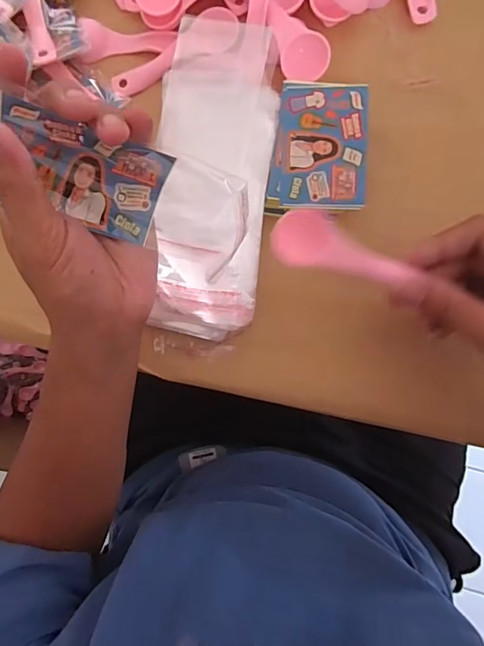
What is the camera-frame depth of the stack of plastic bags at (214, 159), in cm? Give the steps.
Opposite edges: (228, 21), (194, 335)
Real size parallel to the image plane ~ 24.3 cm
Size in the image = sqrt((228 - 194)**2 + (335 - 21)**2) = 316 px
Focal length ~ 450 px
Distance from the camera = focal length * real size / size in the image = 450 * 24.3 / 316 = 34.6 cm
